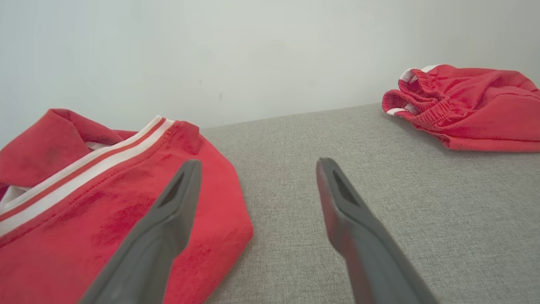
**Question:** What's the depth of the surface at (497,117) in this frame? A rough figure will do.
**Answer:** Around 11 inches

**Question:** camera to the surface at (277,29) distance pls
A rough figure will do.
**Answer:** Around 21 inches

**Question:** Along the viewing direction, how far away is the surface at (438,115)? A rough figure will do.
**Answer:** Around 11 inches

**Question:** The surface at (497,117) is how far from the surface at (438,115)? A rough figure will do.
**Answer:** Around 2 inches

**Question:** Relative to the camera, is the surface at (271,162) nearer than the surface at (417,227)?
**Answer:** No

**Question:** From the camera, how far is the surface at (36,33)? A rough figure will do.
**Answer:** Around 21 inches

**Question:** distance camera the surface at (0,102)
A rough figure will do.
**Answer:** Around 24 inches

